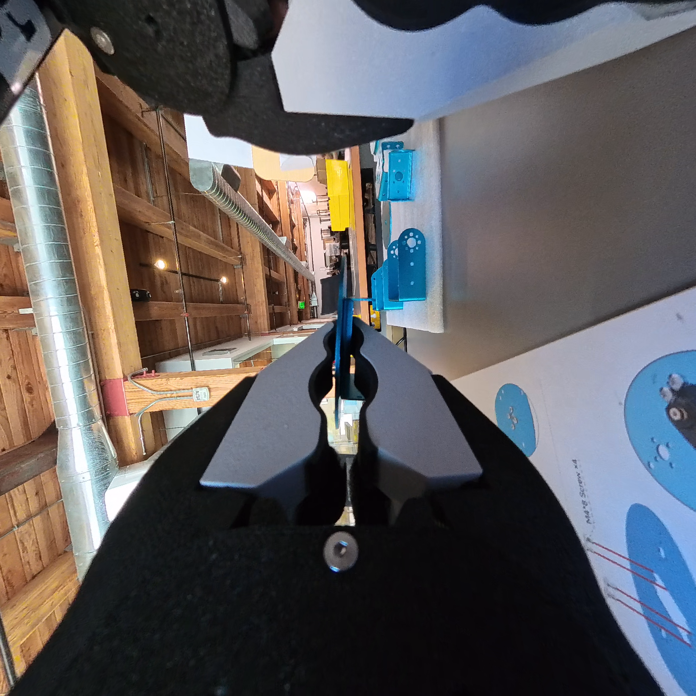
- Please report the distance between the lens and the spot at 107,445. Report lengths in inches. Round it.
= 91
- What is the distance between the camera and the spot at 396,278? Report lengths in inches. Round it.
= 13
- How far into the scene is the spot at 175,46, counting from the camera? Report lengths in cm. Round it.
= 8
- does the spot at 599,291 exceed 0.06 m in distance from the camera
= yes
